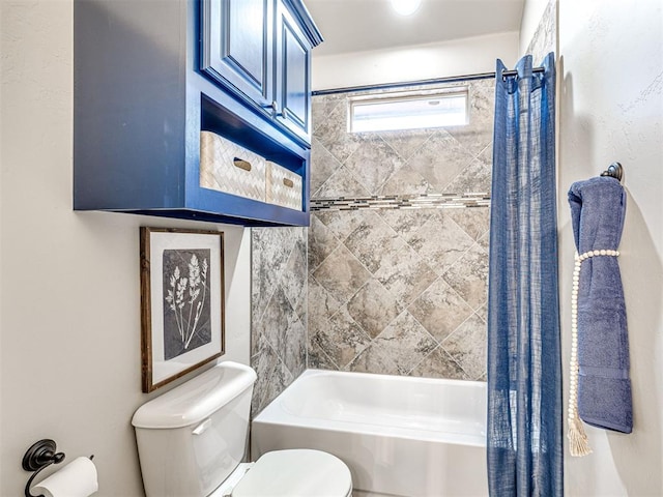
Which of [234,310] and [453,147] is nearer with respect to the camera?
[234,310]

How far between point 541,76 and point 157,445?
1.95m

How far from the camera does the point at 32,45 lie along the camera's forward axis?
981mm

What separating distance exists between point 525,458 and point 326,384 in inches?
59.8

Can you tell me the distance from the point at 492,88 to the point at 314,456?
2.40m

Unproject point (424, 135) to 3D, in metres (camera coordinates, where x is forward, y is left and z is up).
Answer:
(2.74, -0.62, 0.76)

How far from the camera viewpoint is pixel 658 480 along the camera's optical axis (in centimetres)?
81

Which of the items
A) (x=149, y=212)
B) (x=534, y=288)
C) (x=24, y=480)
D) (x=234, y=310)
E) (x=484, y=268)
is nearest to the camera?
(x=24, y=480)

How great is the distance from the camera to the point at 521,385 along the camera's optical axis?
61.8 inches

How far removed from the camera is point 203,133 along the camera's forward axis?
1093 mm

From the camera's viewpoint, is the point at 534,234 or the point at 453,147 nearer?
the point at 534,234

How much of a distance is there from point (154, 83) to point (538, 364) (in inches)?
63.2

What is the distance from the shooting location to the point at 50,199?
1.02 metres

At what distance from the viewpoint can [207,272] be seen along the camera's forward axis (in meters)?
1.68

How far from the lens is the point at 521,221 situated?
161 cm

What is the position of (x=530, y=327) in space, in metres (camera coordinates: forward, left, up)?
(1.58, -0.78, -0.31)

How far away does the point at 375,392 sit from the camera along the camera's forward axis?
2.81m

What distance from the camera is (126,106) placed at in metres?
1.05

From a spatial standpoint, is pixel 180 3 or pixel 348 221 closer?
pixel 180 3

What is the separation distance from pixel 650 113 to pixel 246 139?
1247 millimetres

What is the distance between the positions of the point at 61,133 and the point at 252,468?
1373mm

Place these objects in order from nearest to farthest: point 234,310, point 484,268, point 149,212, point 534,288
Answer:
point 149,212, point 534,288, point 234,310, point 484,268

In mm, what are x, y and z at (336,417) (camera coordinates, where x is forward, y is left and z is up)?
(2787, -32, -1161)
